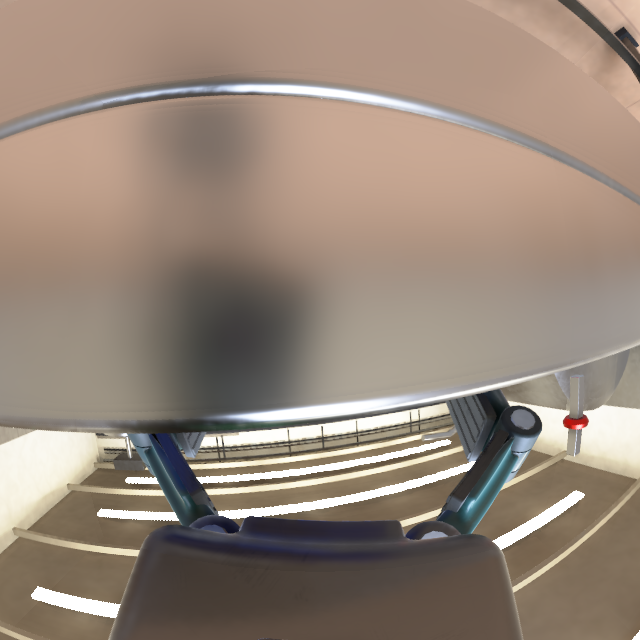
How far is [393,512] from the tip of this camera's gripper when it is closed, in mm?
6856

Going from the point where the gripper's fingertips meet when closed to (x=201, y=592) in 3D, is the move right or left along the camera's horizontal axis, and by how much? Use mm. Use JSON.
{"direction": "left", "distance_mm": 25}

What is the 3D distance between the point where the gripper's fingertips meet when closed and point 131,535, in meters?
7.10

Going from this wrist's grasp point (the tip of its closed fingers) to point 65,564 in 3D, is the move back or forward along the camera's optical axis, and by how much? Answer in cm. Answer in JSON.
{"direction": "forward", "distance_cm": 292.0}

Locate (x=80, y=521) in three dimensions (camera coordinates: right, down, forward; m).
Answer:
(-5.140, 4.325, 4.536)

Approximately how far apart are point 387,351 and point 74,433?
10.08 meters

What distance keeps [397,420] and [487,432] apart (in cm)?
1091.3

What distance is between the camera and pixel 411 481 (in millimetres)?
6674

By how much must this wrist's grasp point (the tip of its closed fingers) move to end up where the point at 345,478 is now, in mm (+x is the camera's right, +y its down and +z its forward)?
(630, 3933, 7175)

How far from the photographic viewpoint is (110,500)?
5.77 metres

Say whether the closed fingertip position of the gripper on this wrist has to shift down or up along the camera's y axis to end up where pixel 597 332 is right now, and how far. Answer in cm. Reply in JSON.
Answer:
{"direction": "up", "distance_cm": 1.8}

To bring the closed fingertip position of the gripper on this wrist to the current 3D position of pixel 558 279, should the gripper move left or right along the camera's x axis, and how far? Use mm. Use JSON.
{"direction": "right", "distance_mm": 23}

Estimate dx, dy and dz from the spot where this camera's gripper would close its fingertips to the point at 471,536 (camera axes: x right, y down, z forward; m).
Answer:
(0.023, 0.021, -0.089)

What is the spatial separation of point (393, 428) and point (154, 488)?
7.52 m

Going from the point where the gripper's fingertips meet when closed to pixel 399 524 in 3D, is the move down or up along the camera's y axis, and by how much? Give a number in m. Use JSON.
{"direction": "down", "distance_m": 0.021}

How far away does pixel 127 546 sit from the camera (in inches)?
150.83

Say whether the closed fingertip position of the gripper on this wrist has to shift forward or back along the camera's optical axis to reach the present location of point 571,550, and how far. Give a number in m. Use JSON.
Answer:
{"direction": "forward", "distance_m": 2.676}

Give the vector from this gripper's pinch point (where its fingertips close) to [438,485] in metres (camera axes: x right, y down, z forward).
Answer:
(2.766, 3.851, 6.322)

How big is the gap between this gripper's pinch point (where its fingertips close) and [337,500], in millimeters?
7174

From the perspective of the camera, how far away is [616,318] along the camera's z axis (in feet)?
0.11
